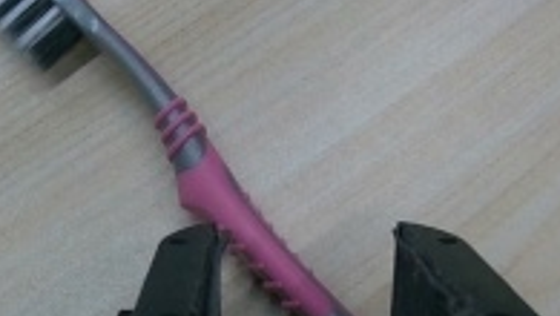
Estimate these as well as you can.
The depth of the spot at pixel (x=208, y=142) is 12.4 cm.
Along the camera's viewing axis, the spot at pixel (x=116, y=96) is 12.9 cm out.
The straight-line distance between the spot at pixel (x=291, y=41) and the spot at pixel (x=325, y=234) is 4.3 cm.
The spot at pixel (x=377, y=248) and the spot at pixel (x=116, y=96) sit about 6.1 cm from each other.
